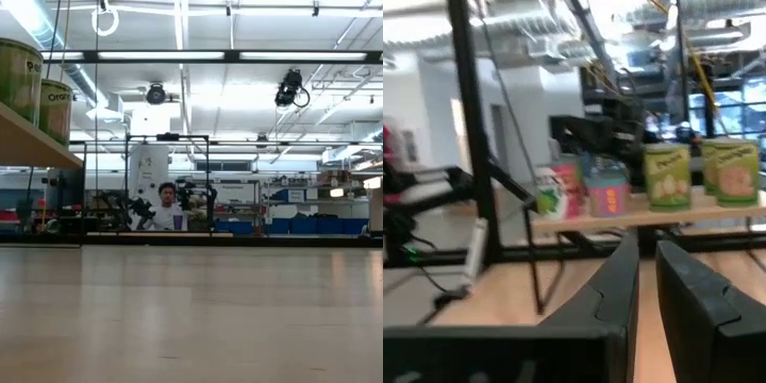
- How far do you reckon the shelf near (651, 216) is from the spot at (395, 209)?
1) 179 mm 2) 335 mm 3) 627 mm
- 3
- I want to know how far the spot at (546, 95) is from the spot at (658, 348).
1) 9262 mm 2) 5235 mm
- 2
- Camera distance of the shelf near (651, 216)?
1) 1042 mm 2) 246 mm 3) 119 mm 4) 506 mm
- 4
